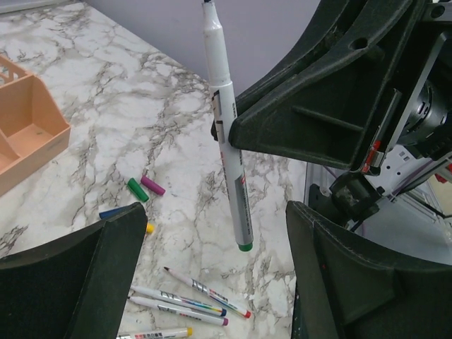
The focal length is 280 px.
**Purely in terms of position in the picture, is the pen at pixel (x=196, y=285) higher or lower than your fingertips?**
Lower.

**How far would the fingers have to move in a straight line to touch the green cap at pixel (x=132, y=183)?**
301 millimetres.

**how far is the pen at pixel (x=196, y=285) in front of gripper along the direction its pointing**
39 millimetres.

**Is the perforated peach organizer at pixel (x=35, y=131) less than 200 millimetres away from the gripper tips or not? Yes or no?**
No.

